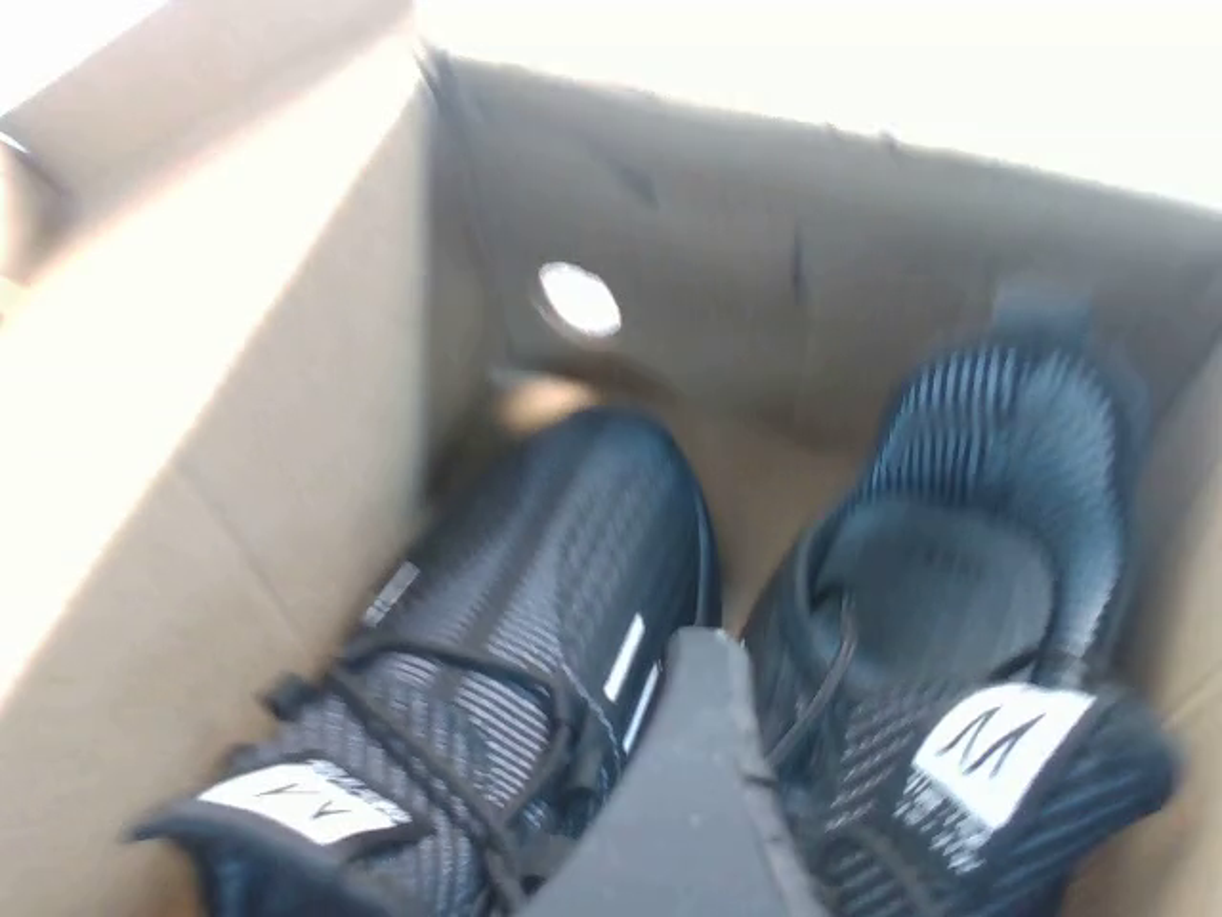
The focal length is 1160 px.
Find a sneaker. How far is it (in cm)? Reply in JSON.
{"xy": [978, 791], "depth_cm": 22.3}
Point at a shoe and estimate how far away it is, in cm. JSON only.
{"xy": [974, 558], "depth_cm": 26.4}
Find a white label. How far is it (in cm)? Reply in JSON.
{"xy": [990, 746], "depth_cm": 22.6}
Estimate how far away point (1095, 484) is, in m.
0.254
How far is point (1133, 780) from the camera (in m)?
0.216
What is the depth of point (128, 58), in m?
0.359
